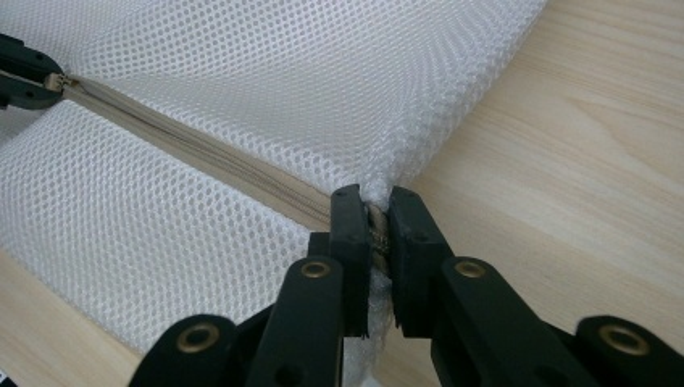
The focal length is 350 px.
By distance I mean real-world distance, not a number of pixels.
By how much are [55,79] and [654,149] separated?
30.6 cm

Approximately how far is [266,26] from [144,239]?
129 mm

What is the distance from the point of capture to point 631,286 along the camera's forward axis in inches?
5.78

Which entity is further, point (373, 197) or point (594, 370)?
point (373, 197)

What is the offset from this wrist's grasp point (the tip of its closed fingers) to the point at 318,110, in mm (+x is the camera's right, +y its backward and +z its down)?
(-20, -64, -48)

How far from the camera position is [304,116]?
0.17 meters

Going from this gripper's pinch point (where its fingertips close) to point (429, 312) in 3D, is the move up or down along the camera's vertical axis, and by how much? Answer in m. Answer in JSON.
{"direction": "down", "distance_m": 0.019}

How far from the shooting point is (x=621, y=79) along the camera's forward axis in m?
0.17

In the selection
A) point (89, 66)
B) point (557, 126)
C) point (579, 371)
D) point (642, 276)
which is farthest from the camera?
point (89, 66)

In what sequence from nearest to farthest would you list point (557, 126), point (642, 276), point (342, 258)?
point (342, 258) < point (642, 276) < point (557, 126)

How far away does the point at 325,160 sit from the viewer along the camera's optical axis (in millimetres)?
138

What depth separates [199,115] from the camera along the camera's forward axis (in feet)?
0.56

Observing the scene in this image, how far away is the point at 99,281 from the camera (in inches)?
6.53

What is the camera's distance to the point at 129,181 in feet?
0.56

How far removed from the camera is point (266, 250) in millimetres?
144

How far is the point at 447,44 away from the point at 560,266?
11.4 cm

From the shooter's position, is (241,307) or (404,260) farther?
(241,307)

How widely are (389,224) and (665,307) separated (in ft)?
0.45

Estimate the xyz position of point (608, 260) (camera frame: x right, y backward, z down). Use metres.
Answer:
(0.116, -0.151, 0.029)

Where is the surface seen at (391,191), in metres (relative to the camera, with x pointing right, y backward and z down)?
(0.014, -0.101, -0.001)

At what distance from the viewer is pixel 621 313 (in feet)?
0.47

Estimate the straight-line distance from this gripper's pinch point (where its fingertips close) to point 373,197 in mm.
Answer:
14

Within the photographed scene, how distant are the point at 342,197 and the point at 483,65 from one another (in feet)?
0.30

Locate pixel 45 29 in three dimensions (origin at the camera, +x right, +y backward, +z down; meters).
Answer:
(-0.183, -0.216, -0.101)

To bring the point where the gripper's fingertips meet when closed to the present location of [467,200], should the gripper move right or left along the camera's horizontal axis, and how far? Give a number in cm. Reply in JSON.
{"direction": "right", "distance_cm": 5.1}

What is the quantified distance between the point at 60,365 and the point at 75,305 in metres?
0.04

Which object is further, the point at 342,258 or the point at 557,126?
the point at 557,126
